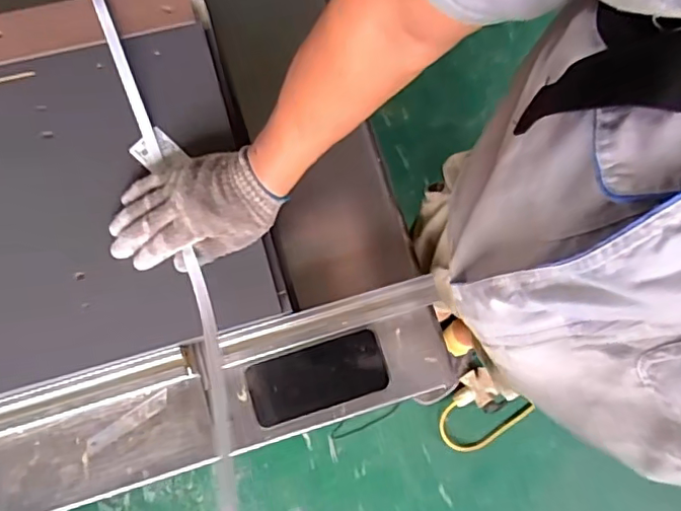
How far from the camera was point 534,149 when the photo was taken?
1.099 feet

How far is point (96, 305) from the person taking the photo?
1.967 ft

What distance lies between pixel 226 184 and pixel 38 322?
0.242 metres

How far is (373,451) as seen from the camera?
1.358 metres

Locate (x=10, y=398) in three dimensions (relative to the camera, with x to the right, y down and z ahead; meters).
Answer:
(-0.332, 0.144, 0.586)

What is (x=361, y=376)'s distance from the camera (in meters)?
0.659

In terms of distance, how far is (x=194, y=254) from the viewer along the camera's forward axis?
0.585 metres

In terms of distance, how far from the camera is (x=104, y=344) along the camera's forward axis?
59.7cm

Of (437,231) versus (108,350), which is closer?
(108,350)

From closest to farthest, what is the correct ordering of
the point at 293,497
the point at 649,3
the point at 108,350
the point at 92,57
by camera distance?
the point at 649,3
the point at 108,350
the point at 92,57
the point at 293,497

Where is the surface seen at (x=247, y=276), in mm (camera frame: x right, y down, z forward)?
(-109, 24, 685)

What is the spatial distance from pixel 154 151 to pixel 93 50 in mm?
144

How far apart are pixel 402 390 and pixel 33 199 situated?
0.455 meters

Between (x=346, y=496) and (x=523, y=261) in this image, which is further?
(x=346, y=496)

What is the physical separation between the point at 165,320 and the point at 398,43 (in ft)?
1.167

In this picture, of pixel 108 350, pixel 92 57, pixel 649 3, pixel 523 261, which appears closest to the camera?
pixel 649 3

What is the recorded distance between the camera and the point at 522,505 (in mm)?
1353

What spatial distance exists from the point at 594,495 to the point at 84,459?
3.804 feet

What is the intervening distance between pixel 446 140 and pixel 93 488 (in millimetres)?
1201

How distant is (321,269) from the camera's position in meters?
0.691

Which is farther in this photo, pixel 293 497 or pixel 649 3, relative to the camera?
pixel 293 497

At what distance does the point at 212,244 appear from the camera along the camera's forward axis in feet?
1.915

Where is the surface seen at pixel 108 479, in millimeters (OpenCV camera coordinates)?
(-251, 242, 631)
